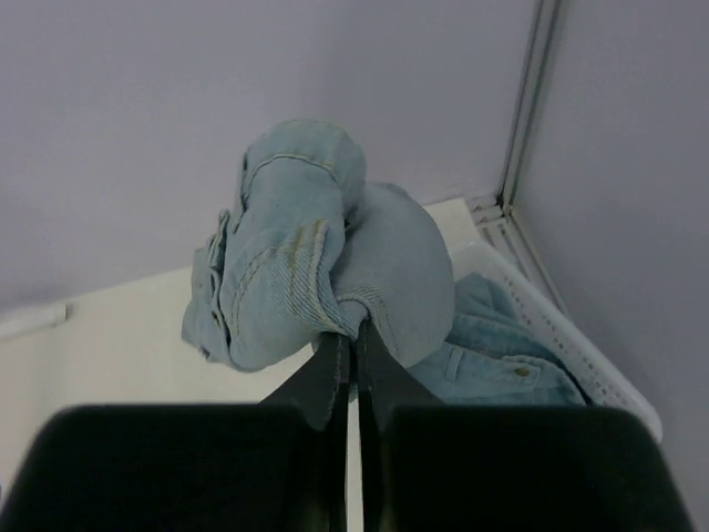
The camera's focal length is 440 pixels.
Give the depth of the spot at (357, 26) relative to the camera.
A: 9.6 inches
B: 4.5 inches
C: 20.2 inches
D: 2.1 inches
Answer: C
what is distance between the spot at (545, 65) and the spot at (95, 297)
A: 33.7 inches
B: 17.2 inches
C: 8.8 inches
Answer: A
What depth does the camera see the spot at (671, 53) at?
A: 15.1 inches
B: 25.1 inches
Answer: A
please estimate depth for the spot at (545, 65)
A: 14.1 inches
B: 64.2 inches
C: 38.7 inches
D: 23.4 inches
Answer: D
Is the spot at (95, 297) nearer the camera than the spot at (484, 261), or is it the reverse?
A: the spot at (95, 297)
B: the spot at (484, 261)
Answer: B
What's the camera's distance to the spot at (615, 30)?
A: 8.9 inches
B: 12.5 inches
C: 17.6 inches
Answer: C
